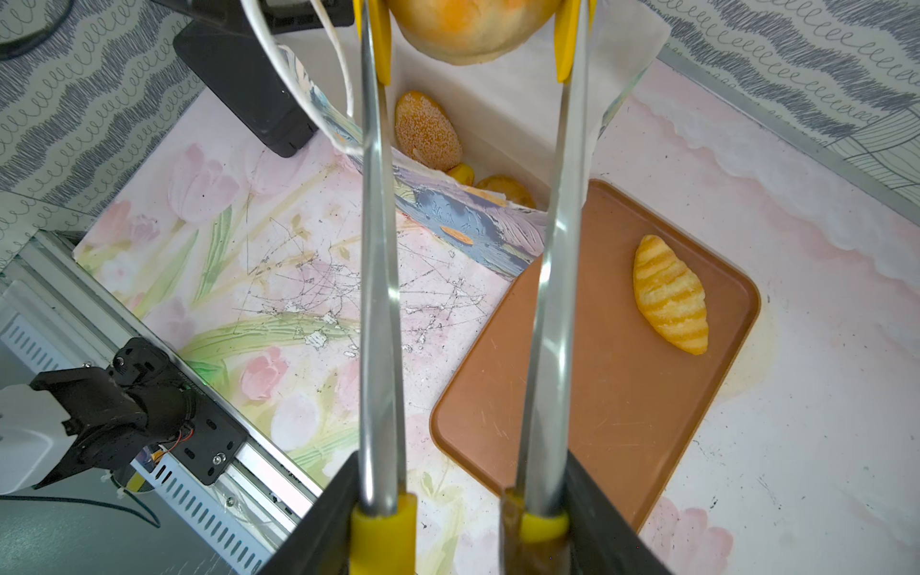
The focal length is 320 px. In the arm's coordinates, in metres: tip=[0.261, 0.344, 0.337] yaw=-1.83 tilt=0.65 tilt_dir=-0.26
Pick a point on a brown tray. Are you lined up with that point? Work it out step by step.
Brown tray: at (643, 388)
Where the gripper would land, going straight down: (458, 374)
Gap right in the picture: about 0.229 m
Gap up in the picture: about -0.015 m
Picture right, in the arm's axes = (cos(yaw), sin(yaw)) = (cos(-1.83), sin(-1.83)) = (-0.256, -0.967)
Picture up, in the arm's axes = (-sin(yaw), cos(yaw)) = (0.967, -0.256)
Move = gap right * picture right + gap up * picture up = 0.229 * (-0.256, -0.967) + (-0.015) * (0.967, -0.256) = (-0.073, -0.218) m
Goal = tip + move = (0.261, 0.344) + (-0.073, -0.218) = (0.188, 0.126) m
Distance to move = sqrt((-0.073)^2 + (-0.218)^2) = 0.230 m
Lined up (within 0.02 m)? 0.230 >= 0.02, so no
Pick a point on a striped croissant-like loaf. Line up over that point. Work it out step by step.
Striped croissant-like loaf: at (666, 284)
Where the gripper would land, going straight down: (458, 374)
Gap right in the picture: about 0.240 m
Gap up in the picture: about 0.099 m
Picture right, in the arm's axes = (cos(yaw), sin(yaw)) = (cos(-1.83), sin(-1.83)) = (-0.256, -0.967)
Picture up, in the arm's axes = (-sin(yaw), cos(yaw)) = (0.967, -0.256)
Move = gap right * picture right + gap up * picture up = 0.240 * (-0.256, -0.967) + 0.099 * (0.967, -0.256) = (0.034, -0.257) m
Goal = tip + move = (0.261, 0.344) + (0.034, -0.257) = (0.295, 0.087) m
Distance to move = sqrt(0.034^2 + (-0.257)^2) = 0.259 m
Already lined up (within 0.02 m)? 0.259 >= 0.02, so no
